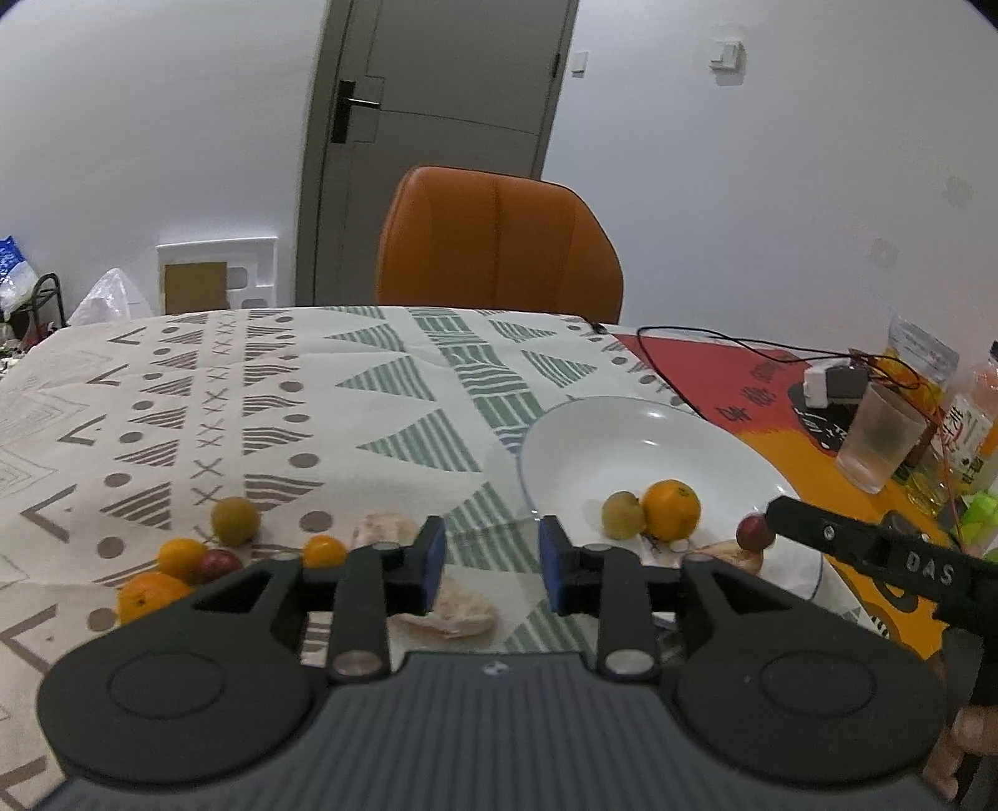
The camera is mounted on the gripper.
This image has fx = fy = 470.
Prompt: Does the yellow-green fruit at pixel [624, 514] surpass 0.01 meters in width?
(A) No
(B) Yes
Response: B

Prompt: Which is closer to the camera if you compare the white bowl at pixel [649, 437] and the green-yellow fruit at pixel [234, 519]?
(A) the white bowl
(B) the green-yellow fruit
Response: B

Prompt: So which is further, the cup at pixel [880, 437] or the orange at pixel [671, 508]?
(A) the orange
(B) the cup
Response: B

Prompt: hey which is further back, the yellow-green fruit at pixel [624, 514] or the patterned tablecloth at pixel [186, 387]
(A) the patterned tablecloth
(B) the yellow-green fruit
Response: A

